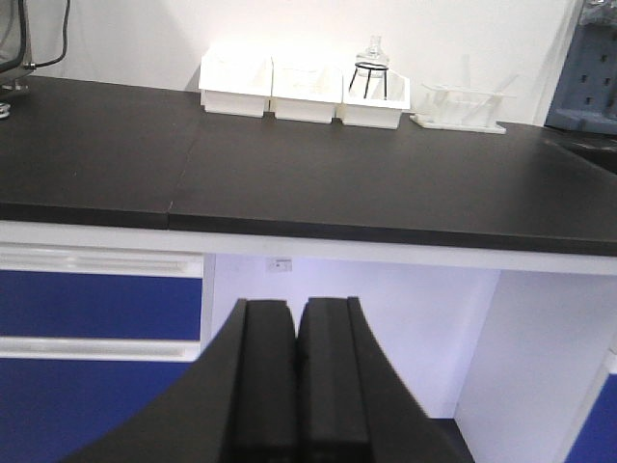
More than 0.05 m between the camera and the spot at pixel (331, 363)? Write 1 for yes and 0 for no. 1
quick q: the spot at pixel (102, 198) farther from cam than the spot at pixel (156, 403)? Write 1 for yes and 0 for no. 1
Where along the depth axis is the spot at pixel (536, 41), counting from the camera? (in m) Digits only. 1.264
